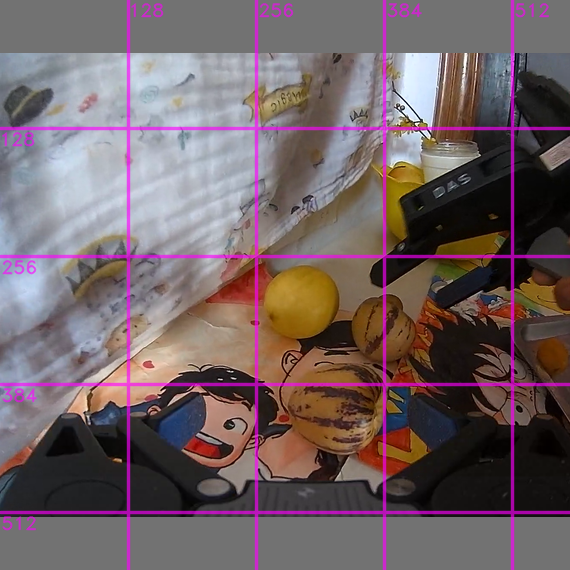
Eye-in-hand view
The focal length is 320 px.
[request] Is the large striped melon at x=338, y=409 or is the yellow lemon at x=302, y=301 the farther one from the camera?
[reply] The yellow lemon
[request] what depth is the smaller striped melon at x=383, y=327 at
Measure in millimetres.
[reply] Roughly 208 millimetres
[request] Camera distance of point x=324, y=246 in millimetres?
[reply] Roughly 398 millimetres
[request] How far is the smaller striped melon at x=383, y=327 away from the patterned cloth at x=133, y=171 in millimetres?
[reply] Roughly 177 millimetres
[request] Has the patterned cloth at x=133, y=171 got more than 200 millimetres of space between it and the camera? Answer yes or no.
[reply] No
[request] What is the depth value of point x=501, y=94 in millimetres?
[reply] Roughly 519 millimetres
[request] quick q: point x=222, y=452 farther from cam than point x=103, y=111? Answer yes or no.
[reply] Yes
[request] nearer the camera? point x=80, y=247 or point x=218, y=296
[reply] Point x=80, y=247
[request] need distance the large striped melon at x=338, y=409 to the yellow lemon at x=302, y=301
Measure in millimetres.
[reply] Roughly 100 millimetres
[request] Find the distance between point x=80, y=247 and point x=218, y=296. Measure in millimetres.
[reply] Roughly 167 millimetres
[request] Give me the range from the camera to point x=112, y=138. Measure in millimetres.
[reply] Roughly 101 millimetres
